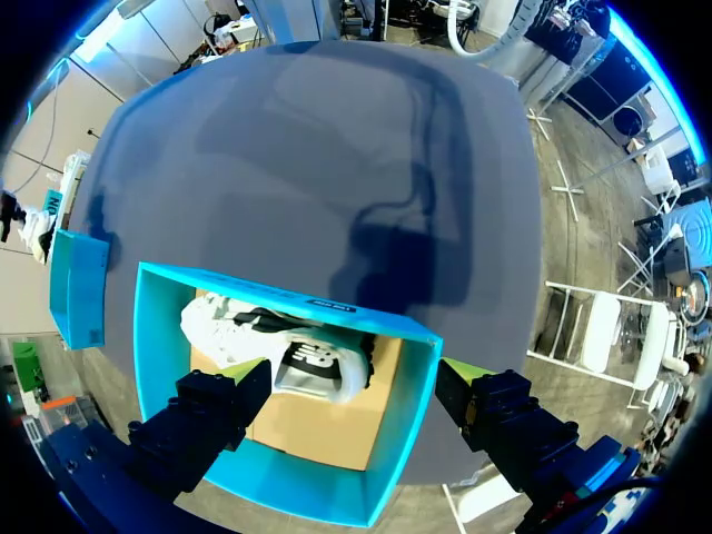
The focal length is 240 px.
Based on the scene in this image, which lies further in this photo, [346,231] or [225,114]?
[225,114]

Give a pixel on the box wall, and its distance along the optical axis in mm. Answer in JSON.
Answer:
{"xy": [395, 434], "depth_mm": 228}

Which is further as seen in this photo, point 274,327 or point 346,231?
point 346,231

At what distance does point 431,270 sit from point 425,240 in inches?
1.81

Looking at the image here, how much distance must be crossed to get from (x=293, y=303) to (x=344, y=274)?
0.137 meters

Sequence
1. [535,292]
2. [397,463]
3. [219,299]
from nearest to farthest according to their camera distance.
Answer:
[397,463] < [219,299] < [535,292]

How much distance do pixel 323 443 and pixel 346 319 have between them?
0.906ft

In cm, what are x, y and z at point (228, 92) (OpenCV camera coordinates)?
(-31.0, -44.2, 38.9)

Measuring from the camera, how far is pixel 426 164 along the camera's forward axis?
1.156 feet

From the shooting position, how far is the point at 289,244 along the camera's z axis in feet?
1.148

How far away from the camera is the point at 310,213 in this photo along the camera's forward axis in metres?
0.352

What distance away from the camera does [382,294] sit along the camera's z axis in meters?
0.339

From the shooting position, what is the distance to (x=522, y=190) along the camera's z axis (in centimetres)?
34.3

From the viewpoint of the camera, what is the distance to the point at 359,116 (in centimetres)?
36.5

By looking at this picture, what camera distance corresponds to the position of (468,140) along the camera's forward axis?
354mm

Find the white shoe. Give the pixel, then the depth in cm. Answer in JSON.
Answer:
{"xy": [277, 348], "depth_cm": 23.3}

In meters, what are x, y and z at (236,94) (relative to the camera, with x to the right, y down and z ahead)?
(-0.281, -0.426, 0.387)

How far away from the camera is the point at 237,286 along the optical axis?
0.237 metres

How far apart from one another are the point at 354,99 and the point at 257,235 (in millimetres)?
318
